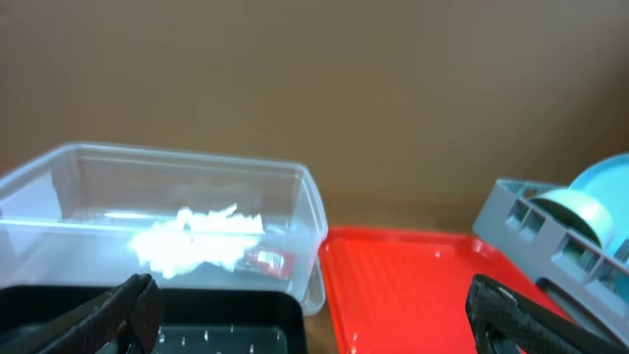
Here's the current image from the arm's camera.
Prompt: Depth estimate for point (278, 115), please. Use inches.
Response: 23.3 inches

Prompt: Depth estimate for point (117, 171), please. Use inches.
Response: 16.7 inches

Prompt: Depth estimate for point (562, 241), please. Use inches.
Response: 16.7 inches

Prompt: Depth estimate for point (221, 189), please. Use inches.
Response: 18.0 inches

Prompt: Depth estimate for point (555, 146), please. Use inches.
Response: 28.7 inches

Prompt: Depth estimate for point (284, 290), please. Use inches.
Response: 13.5 inches

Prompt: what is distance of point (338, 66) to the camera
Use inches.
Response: 22.5 inches

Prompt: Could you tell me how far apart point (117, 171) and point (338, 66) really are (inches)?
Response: 15.3 inches

